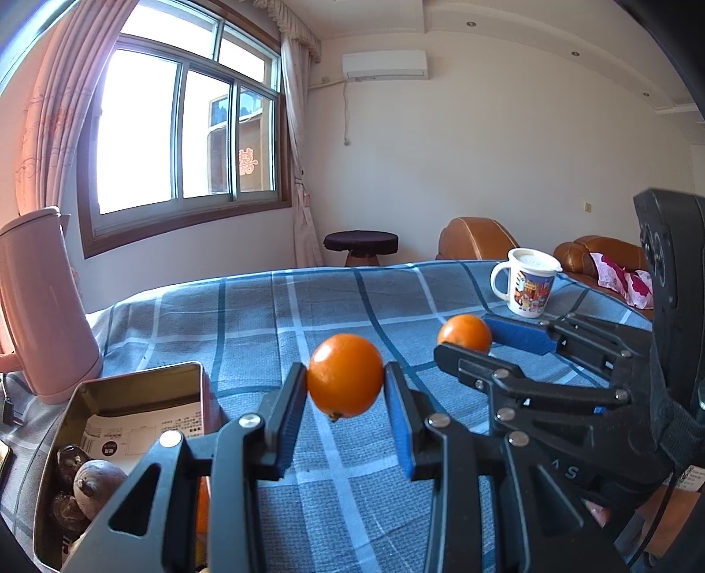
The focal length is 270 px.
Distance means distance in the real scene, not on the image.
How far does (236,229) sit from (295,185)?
2.888ft

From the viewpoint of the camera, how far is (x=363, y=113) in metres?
2.080

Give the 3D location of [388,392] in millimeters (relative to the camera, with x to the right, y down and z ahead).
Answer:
(18, 37, 106)

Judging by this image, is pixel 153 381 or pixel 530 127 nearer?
pixel 153 381

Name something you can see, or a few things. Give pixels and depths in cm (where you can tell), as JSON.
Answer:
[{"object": "stool", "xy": [361, 247], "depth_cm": 204.0}, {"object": "white cartoon mug", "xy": [529, 282], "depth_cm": 35.9}, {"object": "open metal tin", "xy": [146, 379], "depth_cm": 19.2}, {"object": "pink kettle", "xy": [42, 304]}]

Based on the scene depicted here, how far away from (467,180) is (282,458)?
8.443ft

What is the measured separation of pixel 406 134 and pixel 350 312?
2.348 m

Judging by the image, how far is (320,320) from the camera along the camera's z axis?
365 mm

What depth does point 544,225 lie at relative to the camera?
199.9 cm

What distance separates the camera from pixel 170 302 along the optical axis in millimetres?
340

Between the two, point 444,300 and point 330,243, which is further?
point 330,243

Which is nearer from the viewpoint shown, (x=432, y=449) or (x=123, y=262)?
(x=432, y=449)

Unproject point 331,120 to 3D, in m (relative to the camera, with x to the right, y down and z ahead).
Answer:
(-0.130, -1.748, 2.171)

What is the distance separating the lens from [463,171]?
6.748ft

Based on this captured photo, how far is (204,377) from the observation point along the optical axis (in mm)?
198

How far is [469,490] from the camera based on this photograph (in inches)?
1.88

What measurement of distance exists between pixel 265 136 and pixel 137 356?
88.82 inches

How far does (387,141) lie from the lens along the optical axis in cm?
214.0
